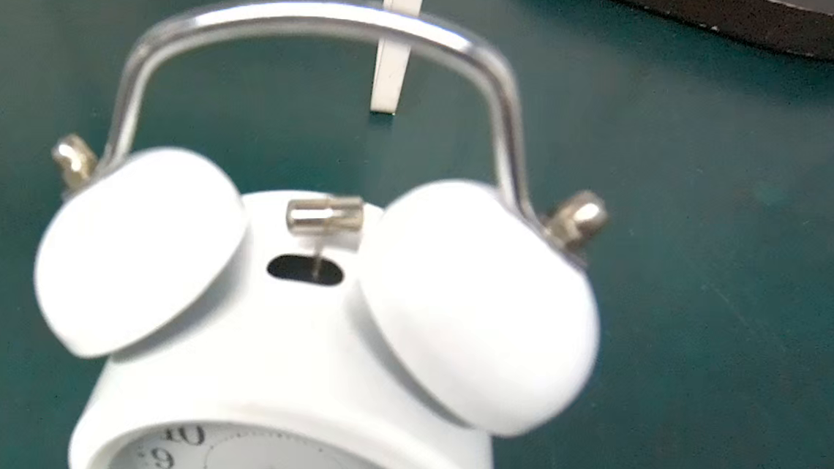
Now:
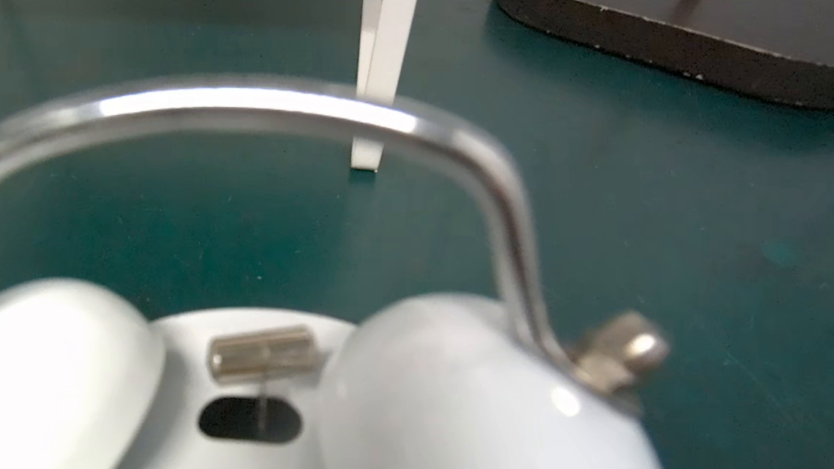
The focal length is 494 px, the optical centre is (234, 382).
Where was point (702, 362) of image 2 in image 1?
[682, 287]
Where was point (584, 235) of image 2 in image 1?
[586, 175]
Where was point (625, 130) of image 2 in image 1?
[636, 79]
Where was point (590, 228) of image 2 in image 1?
[591, 169]
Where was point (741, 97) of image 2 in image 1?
[754, 49]
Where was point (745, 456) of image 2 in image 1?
[710, 364]
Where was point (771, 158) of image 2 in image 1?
[775, 107]
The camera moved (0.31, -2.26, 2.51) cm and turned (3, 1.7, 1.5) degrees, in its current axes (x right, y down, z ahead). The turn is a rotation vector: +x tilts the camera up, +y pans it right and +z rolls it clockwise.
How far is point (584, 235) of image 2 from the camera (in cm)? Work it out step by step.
Same point in image 1: (586, 175)
Lens distortion: small, but non-square pixels can throw off triangulation
Depth by eye ≈ 21.2 cm
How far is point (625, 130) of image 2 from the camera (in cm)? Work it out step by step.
Same point in image 1: (636, 79)
Lens distortion: small, but non-square pixels can throw off triangulation
Depth by eye ≈ 25.6 cm
